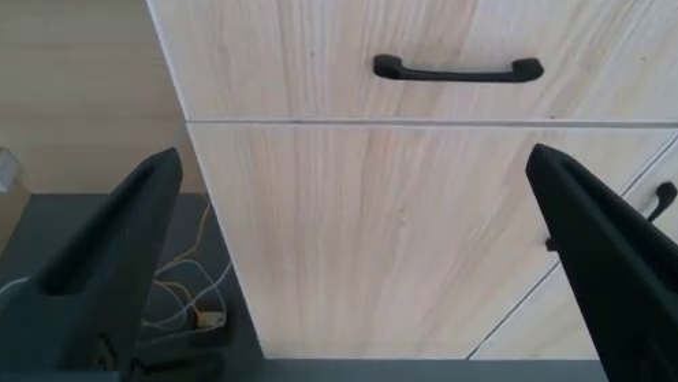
What's the difference between how far the spot at pixel (401, 212) is and how far the spot at pixel (43, 353) is from the camera (cm)? Say it as you would aloud.

fifty-one centimetres

Determine whether the spot at pixel (409, 221) is located at a distance greater than 110 centimetres from the camera.

no

Say the depth of the drawer fronts @ (438, 56). Use cm. Say it as you would aloud.

thirty-five centimetres

